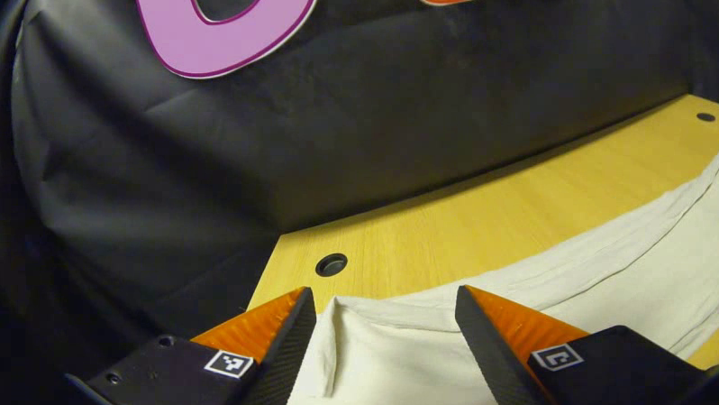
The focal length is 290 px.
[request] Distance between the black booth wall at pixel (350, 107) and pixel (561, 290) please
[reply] 0.333 m
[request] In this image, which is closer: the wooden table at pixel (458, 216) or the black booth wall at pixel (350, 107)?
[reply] Should be the black booth wall.
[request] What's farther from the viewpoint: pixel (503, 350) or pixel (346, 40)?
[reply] Pixel (346, 40) is farther.
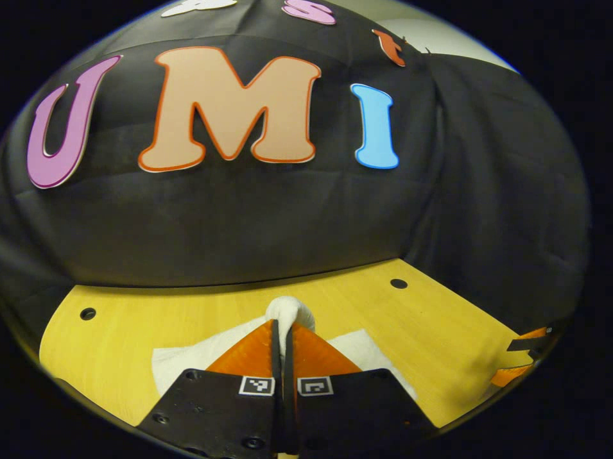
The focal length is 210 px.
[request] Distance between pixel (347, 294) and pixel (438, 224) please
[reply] 0.534 m
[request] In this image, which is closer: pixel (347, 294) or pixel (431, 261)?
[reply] Should be pixel (347, 294).
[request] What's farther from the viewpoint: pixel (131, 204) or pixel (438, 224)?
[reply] Pixel (438, 224) is farther.
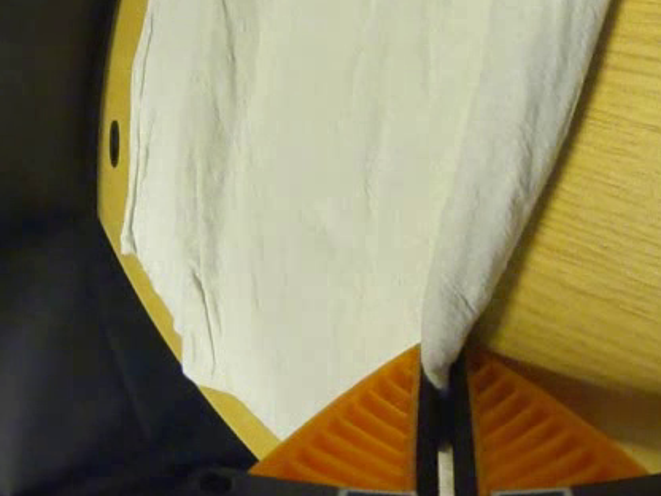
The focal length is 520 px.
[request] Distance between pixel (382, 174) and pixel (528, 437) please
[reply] 0.093 m
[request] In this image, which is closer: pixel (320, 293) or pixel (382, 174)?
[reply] Should be pixel (382, 174).
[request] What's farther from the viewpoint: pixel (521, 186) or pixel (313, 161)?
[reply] Pixel (313, 161) is farther.
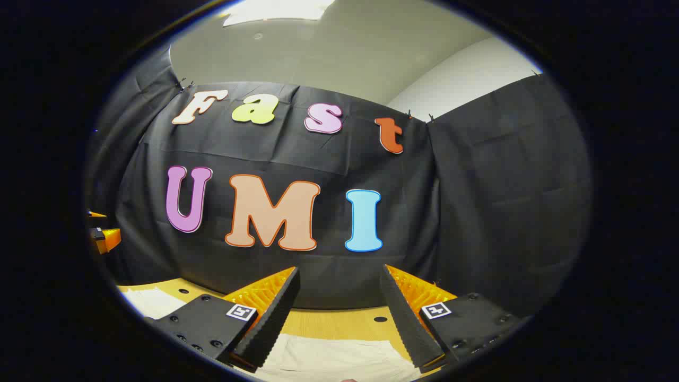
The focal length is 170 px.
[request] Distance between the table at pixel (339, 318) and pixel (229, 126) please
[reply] 1.052 m
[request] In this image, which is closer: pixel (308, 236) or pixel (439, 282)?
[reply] Should be pixel (308, 236).
